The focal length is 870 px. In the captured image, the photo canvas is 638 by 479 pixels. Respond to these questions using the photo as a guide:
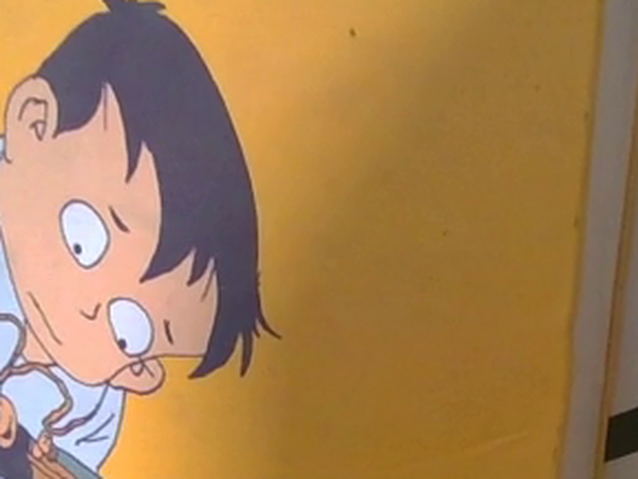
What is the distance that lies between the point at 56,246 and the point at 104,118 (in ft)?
0.056

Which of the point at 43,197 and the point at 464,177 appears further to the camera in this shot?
the point at 43,197

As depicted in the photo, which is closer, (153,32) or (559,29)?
(559,29)

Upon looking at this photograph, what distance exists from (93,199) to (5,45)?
0.068 ft

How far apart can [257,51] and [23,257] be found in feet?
0.140

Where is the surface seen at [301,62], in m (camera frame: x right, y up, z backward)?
(-0.001, 0.015, -0.079)

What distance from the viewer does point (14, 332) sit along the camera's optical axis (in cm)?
10.9

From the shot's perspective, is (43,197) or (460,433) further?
(43,197)

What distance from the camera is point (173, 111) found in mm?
89

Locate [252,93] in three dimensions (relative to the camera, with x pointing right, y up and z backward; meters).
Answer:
(-0.006, 0.013, -0.083)

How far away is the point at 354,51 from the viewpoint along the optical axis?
0.076 meters

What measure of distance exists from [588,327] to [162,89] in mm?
47

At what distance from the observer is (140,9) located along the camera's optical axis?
90 mm

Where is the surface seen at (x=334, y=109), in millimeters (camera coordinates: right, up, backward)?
(2, 11, -77)

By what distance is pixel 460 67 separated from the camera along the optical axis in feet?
0.230

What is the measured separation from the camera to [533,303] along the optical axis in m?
0.068

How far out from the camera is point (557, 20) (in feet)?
0.214

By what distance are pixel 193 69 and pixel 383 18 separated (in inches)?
0.85

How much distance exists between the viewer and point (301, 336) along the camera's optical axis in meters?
0.082

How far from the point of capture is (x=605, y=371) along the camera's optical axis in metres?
0.077
